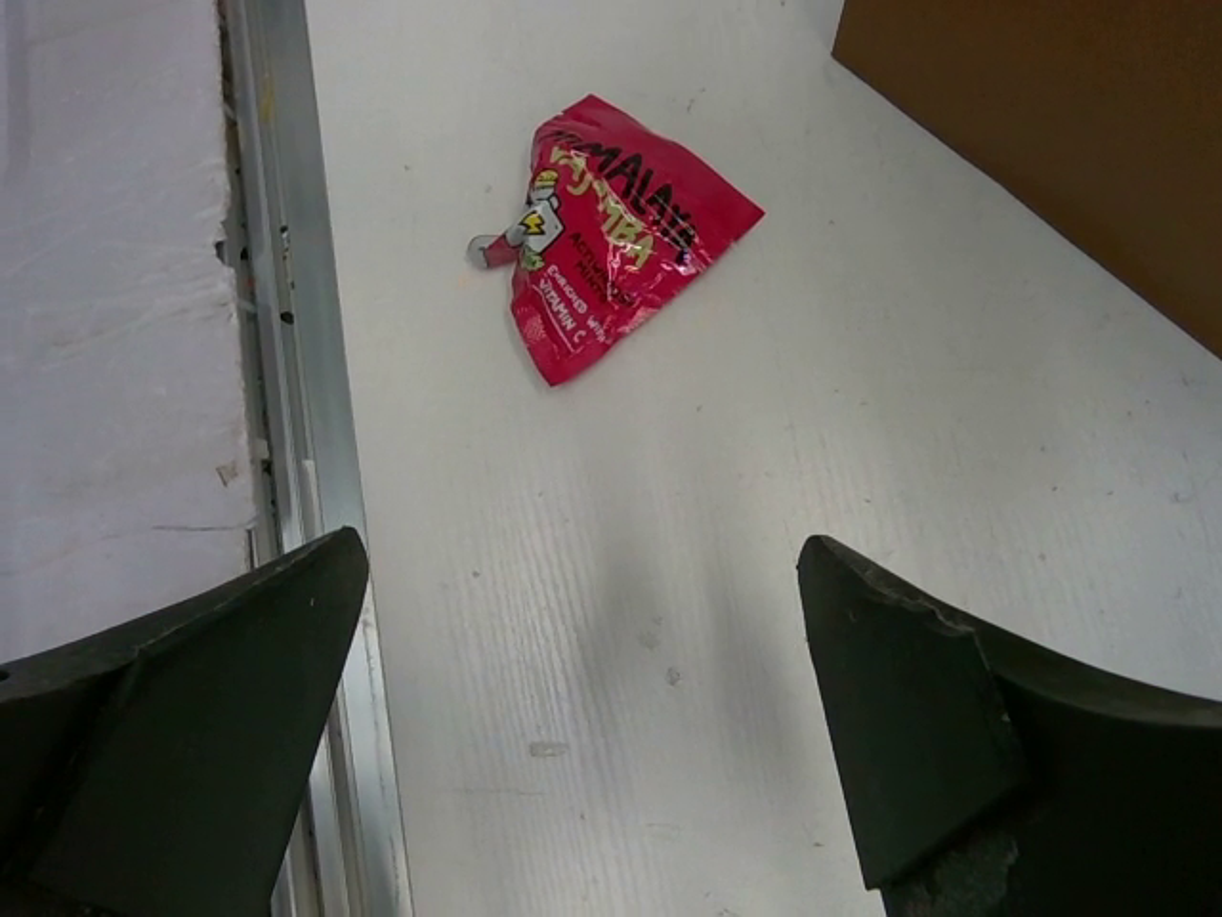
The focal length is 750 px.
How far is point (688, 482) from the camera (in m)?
0.272
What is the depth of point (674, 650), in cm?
26.3
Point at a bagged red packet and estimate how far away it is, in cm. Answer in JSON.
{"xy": [631, 218], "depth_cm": 27.6}
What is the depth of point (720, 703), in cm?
25.8
